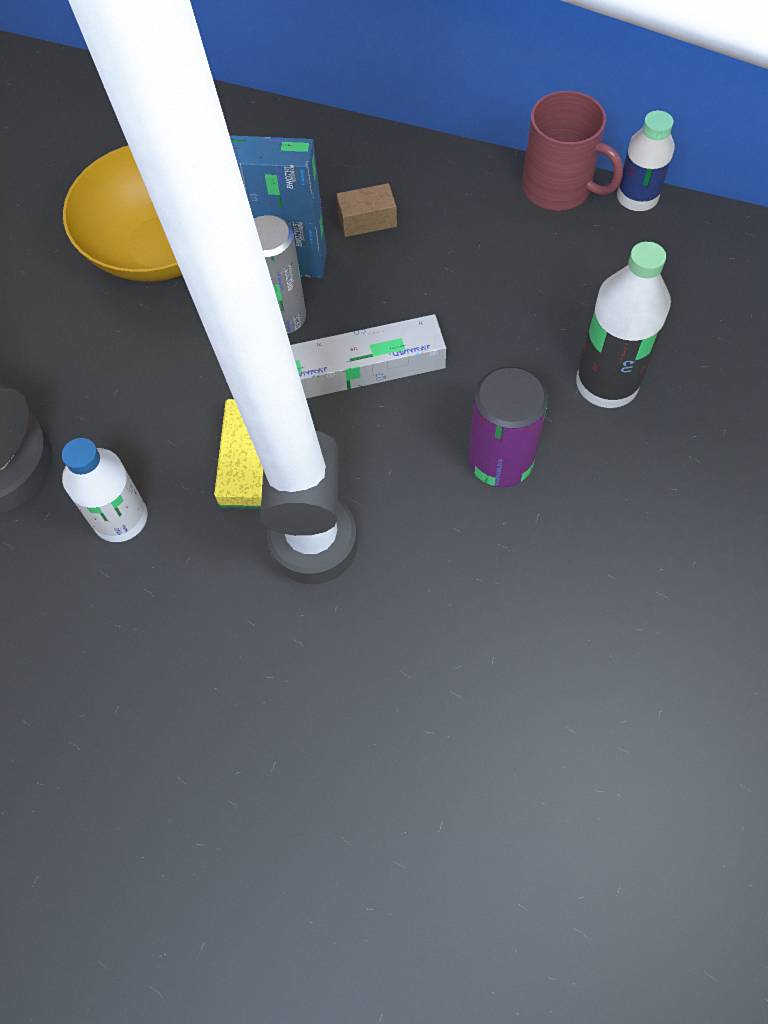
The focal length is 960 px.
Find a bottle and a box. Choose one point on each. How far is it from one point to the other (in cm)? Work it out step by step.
Bottle: pixel (103, 491), depth ≈ 86.2 cm
Box: pixel (370, 356), depth ≈ 98.8 cm
Gap across the image ≈ 27.8 cm
Depth gap = 98.8 − 86.2 = 12.6 cm
Distance = √(gap across the image² + depth gap²) = √(27.8² + 12.6²) = 30.5 cm
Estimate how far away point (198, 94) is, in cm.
44.4
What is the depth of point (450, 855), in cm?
80.8
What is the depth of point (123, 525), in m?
0.920
